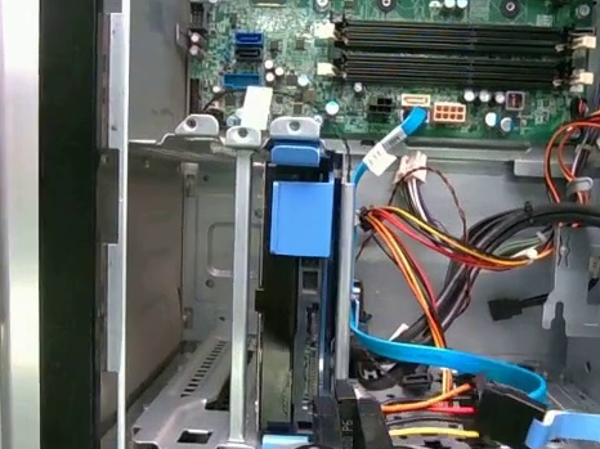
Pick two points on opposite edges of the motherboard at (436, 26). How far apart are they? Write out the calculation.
Physical size ≈ 24.1 cm
Edge pixels: (191, 26), (591, 26)
Size in the image = 591 - 191 = 400 px
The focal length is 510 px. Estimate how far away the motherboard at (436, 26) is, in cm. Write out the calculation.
Distance = focal length * physical size / size in the image = 510 * 24.1 / 400 = 30.7 cm
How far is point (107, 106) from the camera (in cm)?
16.8
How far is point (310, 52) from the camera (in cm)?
31.2
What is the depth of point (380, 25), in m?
0.304
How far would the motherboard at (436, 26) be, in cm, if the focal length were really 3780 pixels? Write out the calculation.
Distance = focal length * physical size / size in the image = 3780 * 24.1 / 400 = 227.7 cm
